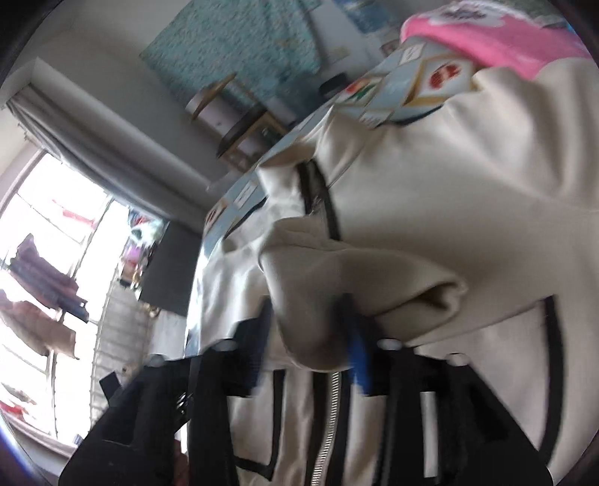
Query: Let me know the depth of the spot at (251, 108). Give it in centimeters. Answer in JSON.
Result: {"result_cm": 134.1}
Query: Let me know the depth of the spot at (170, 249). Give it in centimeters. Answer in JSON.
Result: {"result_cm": 131.4}
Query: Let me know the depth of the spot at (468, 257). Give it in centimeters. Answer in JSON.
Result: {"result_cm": 13.2}
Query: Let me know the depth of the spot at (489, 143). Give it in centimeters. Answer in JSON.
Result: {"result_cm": 14.0}
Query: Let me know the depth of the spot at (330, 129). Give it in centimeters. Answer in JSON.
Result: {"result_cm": 23.8}
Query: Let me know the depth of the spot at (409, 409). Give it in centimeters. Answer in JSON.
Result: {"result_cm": 4.8}
